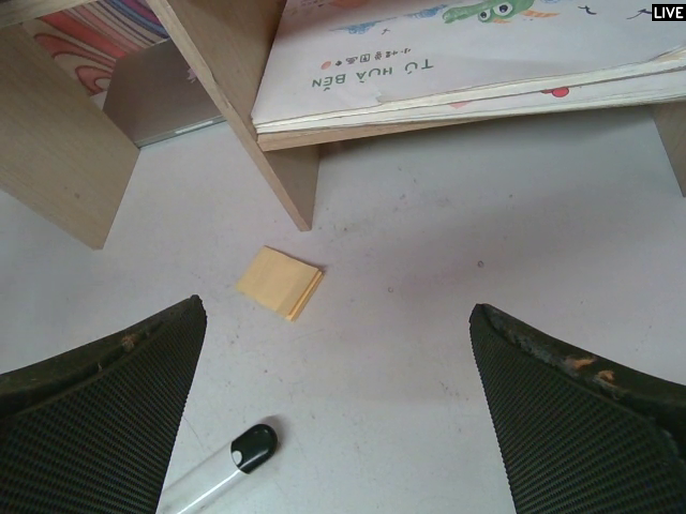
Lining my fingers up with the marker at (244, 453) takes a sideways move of 7.0cm left.
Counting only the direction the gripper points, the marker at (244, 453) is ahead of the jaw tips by 0.7cm.
